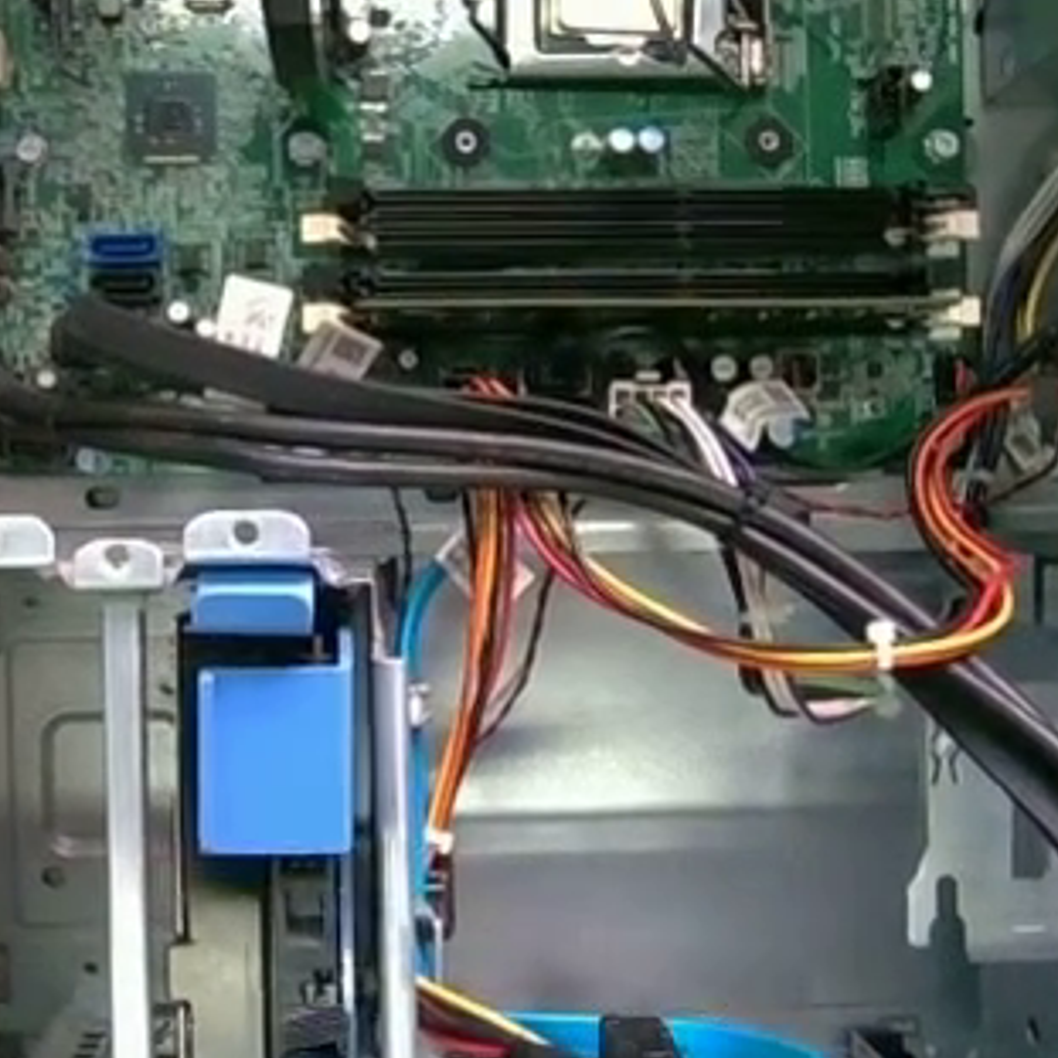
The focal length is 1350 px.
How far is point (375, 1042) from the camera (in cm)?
20.0
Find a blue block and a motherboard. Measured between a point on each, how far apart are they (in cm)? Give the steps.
Blue block: at (277, 726), depth ~ 18.6 cm
Motherboard: at (437, 39), depth ~ 32.7 cm
Offset in the image plane ~ 14.9 cm
Depth offset = 32.7 - 18.6 = 14.1 cm
Total distance = sqrt(offset in the image plane**2 + depth offset**2) = sqrt(14.9**2 + 14.1**2) = 20.5 cm
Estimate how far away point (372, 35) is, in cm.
32.6
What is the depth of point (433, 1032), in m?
0.24
